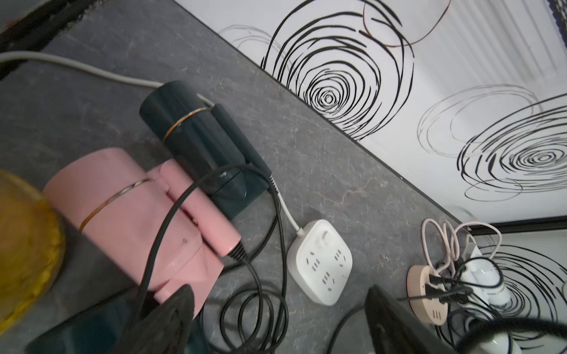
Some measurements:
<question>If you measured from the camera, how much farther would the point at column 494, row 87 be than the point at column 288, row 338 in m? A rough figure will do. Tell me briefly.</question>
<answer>0.09 meters.</answer>
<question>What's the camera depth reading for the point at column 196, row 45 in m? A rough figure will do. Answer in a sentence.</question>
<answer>The point at column 196, row 45 sits about 0.33 meters away.</answer>
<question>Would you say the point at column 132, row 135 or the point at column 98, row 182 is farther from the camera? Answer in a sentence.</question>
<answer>My answer is the point at column 132, row 135.</answer>
